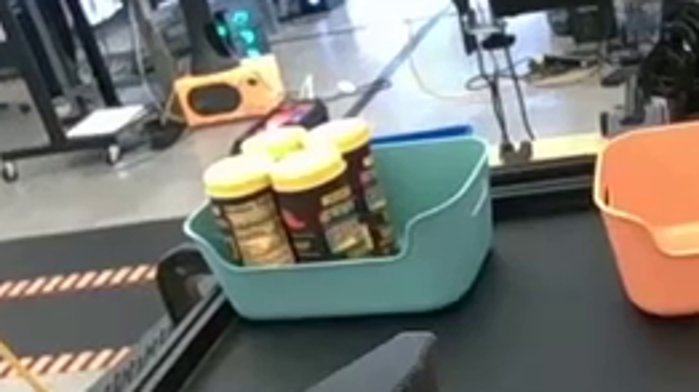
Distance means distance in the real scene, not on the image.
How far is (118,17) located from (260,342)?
452.0 cm

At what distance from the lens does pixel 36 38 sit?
14.267ft

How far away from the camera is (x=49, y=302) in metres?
3.056

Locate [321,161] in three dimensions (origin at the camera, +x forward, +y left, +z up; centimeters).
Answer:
(60.4, 1.6, 2.3)

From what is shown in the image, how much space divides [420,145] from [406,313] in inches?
5.88

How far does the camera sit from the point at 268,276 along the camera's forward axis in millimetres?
624

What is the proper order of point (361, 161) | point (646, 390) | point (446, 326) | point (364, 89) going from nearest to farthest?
1. point (646, 390)
2. point (446, 326)
3. point (361, 161)
4. point (364, 89)

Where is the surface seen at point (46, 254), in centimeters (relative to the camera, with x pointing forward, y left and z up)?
(346.2, 106.4, -22.1)

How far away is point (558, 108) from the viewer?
132.01 inches

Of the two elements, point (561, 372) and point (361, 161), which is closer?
point (561, 372)

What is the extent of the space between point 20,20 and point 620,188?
4.044 m

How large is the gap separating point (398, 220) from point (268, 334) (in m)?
0.151

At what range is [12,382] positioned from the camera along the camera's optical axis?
260.4 centimetres

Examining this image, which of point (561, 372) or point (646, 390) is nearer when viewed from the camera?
point (646, 390)

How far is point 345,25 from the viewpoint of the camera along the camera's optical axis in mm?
5133

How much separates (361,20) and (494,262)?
4653 mm

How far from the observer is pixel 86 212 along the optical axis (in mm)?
3812

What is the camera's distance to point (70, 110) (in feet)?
15.085

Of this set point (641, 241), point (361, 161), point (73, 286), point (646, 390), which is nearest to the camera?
point (646, 390)

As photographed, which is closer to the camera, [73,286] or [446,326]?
[446,326]

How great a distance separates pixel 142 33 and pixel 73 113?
572 mm

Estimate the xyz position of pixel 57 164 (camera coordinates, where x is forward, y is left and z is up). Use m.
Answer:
(4.614, 1.363, 0.146)

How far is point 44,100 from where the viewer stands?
167.87 inches
